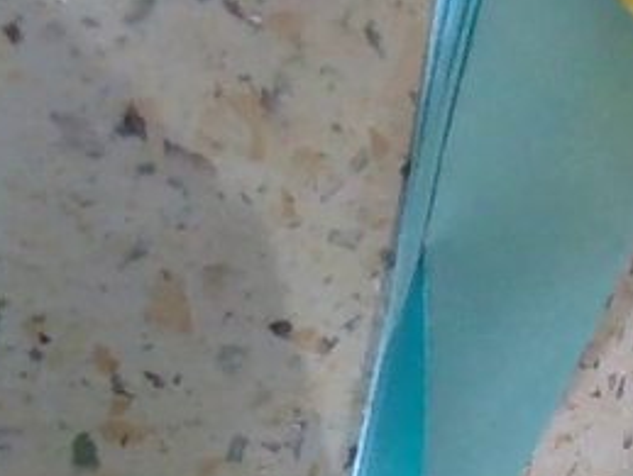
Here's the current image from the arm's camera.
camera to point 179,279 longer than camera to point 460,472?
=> no
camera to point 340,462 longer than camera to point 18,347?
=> yes
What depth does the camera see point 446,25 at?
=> In this image, the depth of point 446,25 is roughly 3.0 inches.
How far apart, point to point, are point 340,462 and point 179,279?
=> The direct distance between point 340,462 and point 179,279 works out to 1.0 inches.
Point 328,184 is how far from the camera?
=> The range from the camera to point 328,184 is 2.9 inches.
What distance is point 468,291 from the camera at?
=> Point 468,291 sits 3.4 inches from the camera.
